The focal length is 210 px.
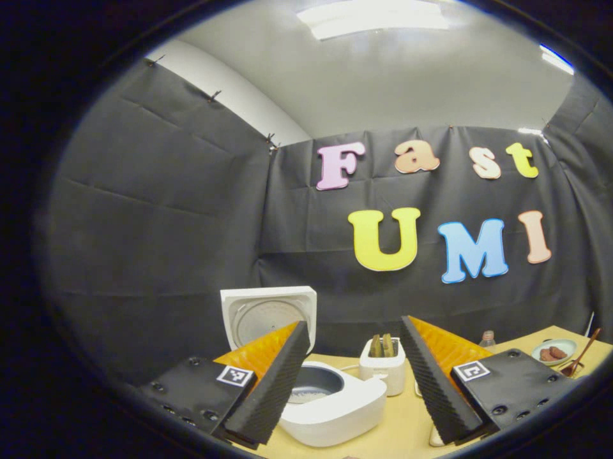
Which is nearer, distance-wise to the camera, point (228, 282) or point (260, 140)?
point (228, 282)

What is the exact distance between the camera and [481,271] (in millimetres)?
638

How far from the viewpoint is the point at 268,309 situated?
0.48 metres

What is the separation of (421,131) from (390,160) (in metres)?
0.33

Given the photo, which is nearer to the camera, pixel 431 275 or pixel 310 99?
pixel 431 275

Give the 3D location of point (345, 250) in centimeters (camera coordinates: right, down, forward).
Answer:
(18.6, 11.5, 97.0)

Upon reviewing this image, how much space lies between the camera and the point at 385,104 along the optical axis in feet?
6.92

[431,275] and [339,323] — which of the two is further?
[339,323]

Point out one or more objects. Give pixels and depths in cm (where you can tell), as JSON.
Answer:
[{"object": "white toaster", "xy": [385, 370], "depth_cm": 38.3}, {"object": "white rice cooker", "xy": [334, 408]}]

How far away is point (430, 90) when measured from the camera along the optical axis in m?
1.58

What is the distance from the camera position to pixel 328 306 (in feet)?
3.02

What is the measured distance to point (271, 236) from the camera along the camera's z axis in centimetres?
120.1

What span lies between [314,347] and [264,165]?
4.431 feet

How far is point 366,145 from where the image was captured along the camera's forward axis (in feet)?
3.70

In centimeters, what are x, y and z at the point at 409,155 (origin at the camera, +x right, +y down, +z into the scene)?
(55.3, -48.1, 95.7)

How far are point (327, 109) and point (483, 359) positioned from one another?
3.28 metres

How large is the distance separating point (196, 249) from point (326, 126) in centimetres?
297.2

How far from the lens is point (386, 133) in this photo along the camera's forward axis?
108.2 centimetres
